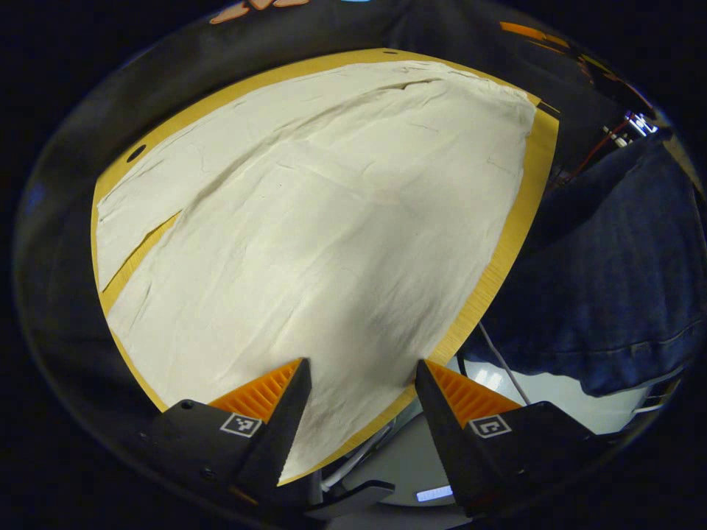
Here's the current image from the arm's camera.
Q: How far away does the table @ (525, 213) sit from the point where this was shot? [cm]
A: It's about 15.5cm away.
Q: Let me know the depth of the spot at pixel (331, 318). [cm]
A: The spot at pixel (331, 318) sits about 13.0cm away.
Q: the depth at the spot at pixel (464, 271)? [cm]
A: Estimated at 13.9cm.
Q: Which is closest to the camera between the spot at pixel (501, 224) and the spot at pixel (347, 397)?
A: The spot at pixel (347, 397) is closest.
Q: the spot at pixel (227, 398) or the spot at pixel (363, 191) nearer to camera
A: Closer: the spot at pixel (227, 398)
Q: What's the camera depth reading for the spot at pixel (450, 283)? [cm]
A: The depth is 13.7cm.
